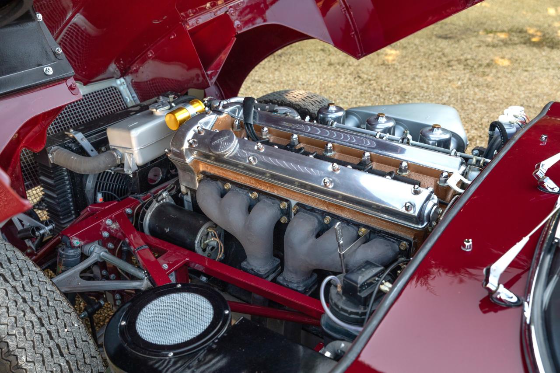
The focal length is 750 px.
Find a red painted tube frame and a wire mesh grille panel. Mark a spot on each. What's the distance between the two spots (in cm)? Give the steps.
Red painted tube frame: pixel (177, 257), depth ≈ 159.1 cm
Wire mesh grille panel: pixel (67, 121), depth ≈ 187.3 cm
Difference across the image ≈ 44.4 cm
Depth difference = 187.3 − 159.1 = 28.2 cm
Total distance = √(difference across the image² + depth difference²) = √(44.4² + 28.2²) = 52.6 cm
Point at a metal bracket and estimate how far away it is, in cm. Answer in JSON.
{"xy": [86, 285], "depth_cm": 157.7}
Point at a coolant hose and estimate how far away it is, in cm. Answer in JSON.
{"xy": [84, 161], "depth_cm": 166.1}
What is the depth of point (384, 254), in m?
1.417
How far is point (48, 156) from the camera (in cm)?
170.0
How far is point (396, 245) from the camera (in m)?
1.433
